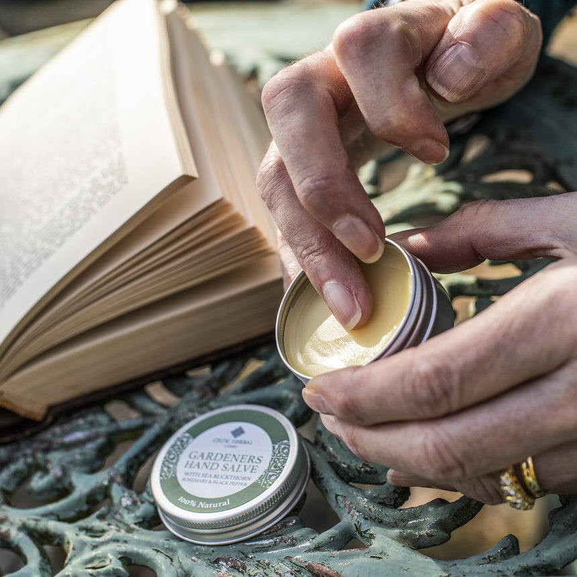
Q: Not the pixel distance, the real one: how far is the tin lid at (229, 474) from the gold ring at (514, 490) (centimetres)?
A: 11.8
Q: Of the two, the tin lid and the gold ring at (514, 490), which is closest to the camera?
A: gold ring
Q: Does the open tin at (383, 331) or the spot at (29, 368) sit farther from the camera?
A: spot at (29, 368)
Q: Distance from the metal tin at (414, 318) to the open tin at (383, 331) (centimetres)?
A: 1.9
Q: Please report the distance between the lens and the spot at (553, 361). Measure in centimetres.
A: 26.0
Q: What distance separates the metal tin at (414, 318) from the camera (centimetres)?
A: 29.0
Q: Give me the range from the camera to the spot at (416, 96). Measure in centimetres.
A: 30.8
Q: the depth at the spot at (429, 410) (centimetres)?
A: 26.9
